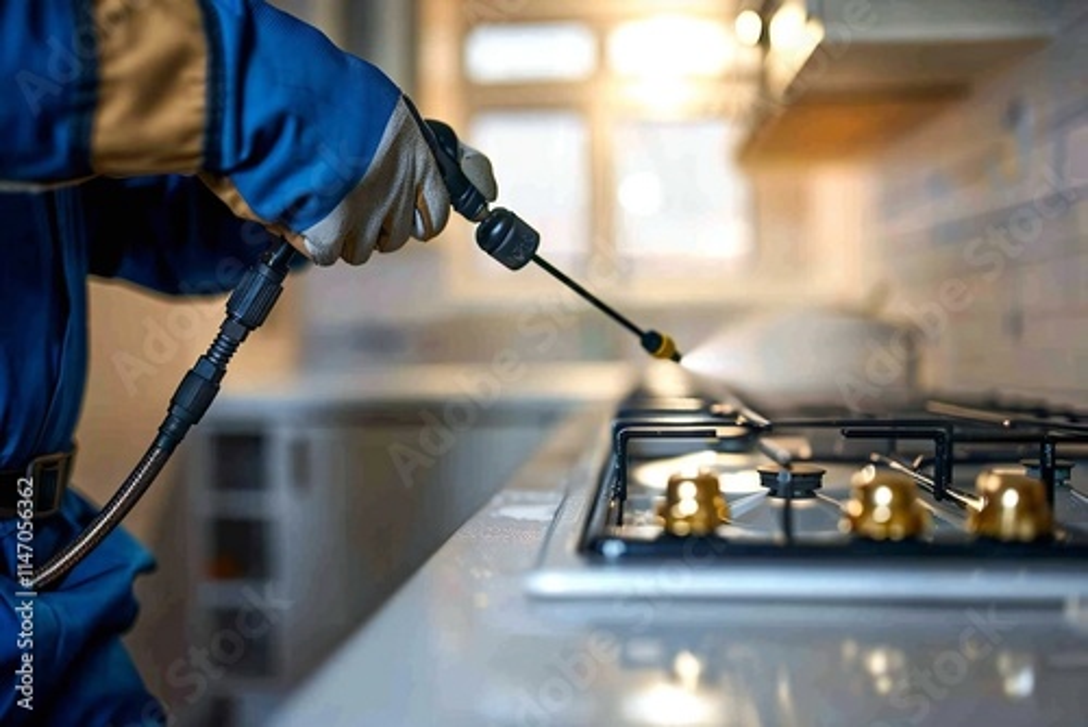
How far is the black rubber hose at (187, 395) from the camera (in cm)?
65.4
